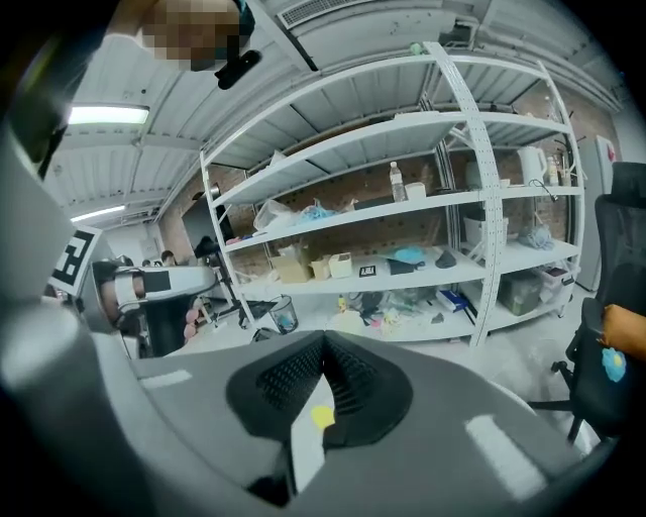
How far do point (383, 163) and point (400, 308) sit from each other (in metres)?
1.186

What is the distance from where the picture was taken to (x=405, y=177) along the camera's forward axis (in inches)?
44.08

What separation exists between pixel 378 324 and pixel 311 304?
0.745 m

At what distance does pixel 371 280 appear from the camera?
0.891 metres

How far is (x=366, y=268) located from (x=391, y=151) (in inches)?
34.42

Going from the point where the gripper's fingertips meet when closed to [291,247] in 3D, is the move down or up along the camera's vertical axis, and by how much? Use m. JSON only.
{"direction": "up", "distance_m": 0.101}

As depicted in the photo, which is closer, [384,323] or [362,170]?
[384,323]

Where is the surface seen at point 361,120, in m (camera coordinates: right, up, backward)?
(0.308, 1.155, -1.036)

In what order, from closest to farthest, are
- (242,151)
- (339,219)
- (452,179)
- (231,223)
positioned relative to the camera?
1. (339,219)
2. (452,179)
3. (242,151)
4. (231,223)

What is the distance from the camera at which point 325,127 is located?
1.125 metres

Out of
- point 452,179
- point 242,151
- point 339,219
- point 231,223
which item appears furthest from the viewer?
point 231,223

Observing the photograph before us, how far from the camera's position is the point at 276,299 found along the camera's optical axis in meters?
1.930

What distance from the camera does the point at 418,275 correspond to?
2.574 feet

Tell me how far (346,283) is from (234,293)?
6.361ft

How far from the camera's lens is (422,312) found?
3.230ft

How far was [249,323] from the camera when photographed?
5.708ft

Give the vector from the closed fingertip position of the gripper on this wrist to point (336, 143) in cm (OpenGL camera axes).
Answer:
(6.2, 62.4, -57.2)

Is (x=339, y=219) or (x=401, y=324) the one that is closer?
(x=339, y=219)

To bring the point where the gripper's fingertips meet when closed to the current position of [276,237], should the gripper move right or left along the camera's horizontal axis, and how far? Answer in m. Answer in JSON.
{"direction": "left", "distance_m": 0.332}

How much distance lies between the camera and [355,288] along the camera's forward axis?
0.897m

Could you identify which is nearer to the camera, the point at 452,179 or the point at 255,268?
the point at 452,179

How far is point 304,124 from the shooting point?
1.009m

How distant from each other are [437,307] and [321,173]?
143.3 cm

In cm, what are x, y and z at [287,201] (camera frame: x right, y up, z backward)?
(-42.7, 59.3, -159.9)

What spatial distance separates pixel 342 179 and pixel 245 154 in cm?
96.7

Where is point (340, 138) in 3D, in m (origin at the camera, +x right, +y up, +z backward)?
(0.075, 0.593, -0.664)

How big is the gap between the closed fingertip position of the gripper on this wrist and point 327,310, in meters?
1.354
